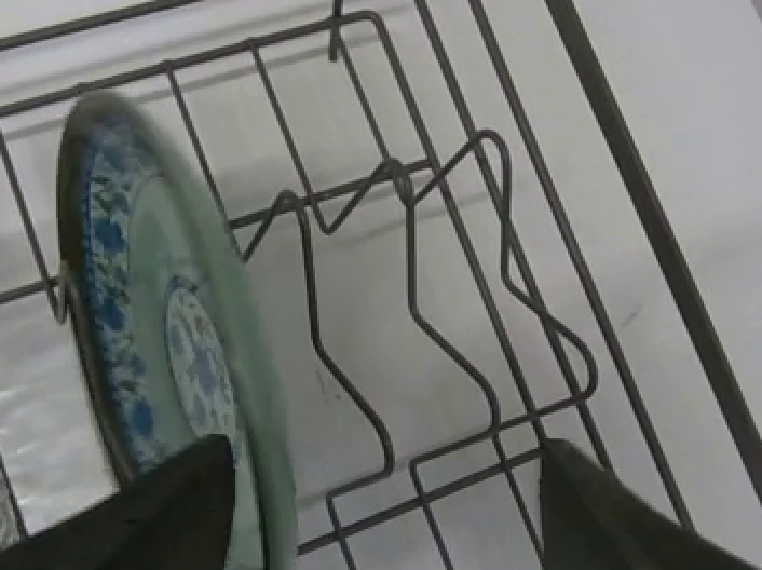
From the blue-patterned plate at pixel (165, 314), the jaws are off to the right as seen in the photo.
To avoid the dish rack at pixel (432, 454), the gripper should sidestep left.
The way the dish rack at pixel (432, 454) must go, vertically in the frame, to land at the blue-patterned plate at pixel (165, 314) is up.
